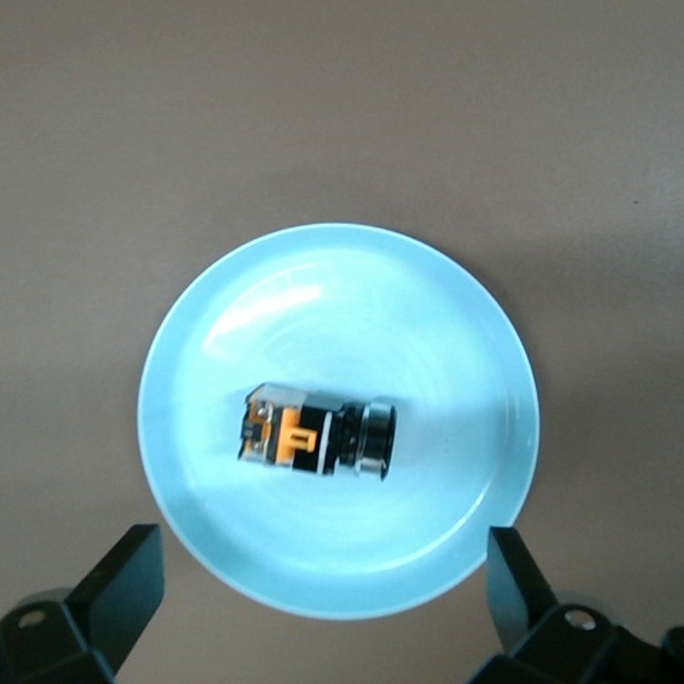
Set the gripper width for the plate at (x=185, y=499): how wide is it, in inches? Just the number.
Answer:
7.3
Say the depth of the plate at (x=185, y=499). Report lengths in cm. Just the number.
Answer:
27.0
